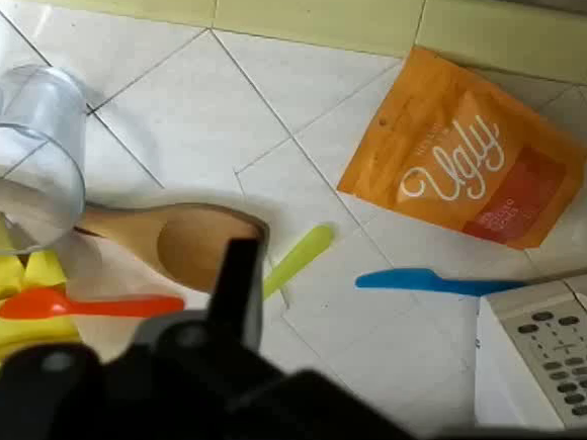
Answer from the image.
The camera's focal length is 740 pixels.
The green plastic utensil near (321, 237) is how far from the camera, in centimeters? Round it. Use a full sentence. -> In this image, the depth of the green plastic utensil near (321, 237) is roughly 64 cm.
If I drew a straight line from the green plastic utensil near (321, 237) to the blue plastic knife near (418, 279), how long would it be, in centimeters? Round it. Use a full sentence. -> The 3D distance between the green plastic utensil near (321, 237) and the blue plastic knife near (418, 279) comes to 11 cm.
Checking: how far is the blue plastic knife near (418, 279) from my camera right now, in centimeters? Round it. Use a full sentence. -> The estimated depth of the blue plastic knife near (418, 279) from the camera is 68 cm.
